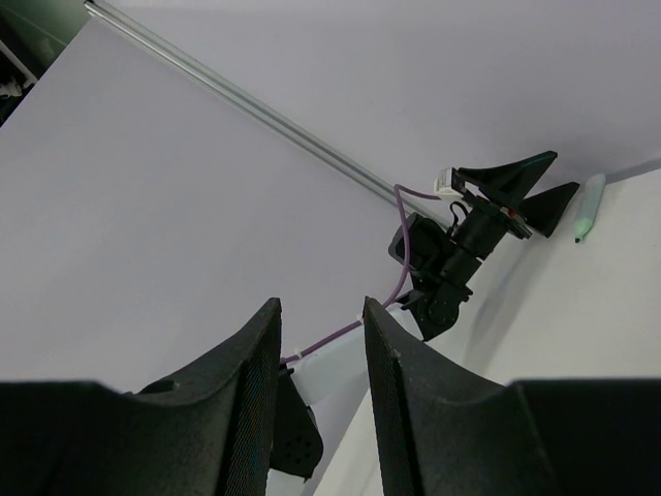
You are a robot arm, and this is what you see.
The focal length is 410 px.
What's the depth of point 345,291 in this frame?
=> It's 36 inches away.
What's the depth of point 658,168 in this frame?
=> It's 17 inches away.
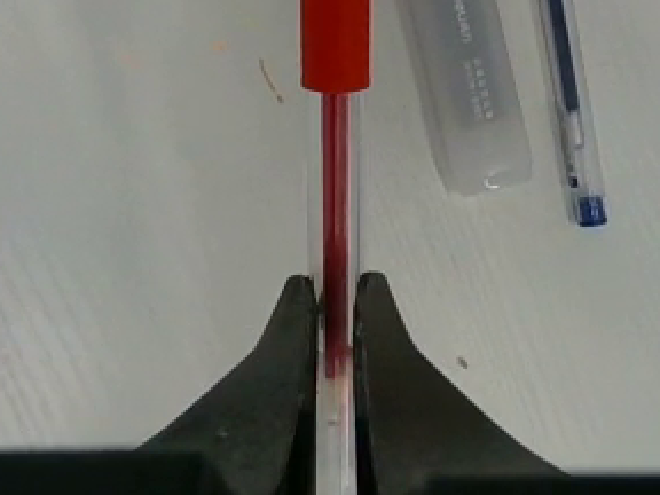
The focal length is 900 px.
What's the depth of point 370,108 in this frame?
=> It's 10 inches away.
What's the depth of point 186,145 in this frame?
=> It's 10 inches away.
